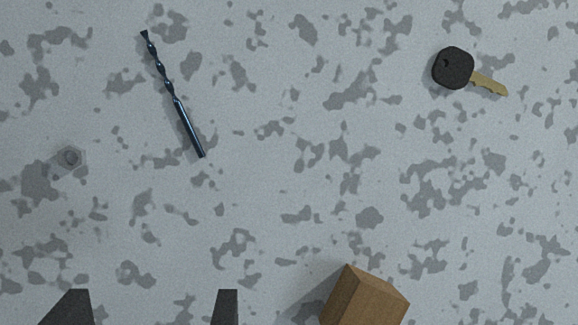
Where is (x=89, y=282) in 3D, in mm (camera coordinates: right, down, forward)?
(-90, 54, 170)

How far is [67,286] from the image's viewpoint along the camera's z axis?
169 millimetres

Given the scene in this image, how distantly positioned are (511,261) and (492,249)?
0.01m

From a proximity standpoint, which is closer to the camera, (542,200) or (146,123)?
(146,123)

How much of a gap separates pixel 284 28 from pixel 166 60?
5.4 cm

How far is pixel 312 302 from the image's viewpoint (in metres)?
0.18

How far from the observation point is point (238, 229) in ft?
0.58

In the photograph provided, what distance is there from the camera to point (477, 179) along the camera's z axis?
18.9 cm

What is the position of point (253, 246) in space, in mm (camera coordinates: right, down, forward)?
(-17, 40, 178)

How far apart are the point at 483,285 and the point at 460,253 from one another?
0.074 ft

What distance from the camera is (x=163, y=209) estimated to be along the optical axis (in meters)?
0.17

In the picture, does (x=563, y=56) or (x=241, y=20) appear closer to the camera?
(x=241, y=20)

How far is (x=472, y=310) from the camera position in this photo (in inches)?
7.68

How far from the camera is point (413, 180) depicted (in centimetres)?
18.5

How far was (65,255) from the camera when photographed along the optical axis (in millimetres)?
167

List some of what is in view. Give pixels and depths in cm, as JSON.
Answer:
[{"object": "nut", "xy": [64, 161], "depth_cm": 16.1}, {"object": "block", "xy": [363, 301], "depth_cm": 16.3}, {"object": "key", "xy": [461, 71], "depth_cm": 18.0}]

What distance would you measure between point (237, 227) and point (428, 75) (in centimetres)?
11.6
